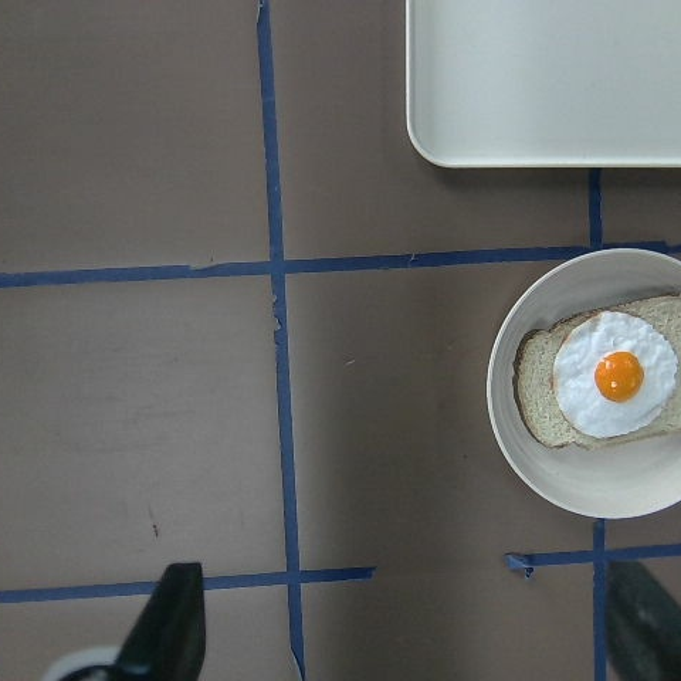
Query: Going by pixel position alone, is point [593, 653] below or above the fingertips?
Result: below
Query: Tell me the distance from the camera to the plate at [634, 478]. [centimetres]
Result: 50.4
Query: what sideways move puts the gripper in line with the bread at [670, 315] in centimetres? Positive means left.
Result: -22.3
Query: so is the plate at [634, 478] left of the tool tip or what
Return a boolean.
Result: false
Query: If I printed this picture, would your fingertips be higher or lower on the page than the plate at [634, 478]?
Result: lower
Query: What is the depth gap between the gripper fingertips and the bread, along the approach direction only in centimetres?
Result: 33.2
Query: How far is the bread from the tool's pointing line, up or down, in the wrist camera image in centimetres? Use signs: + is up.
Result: 4.1
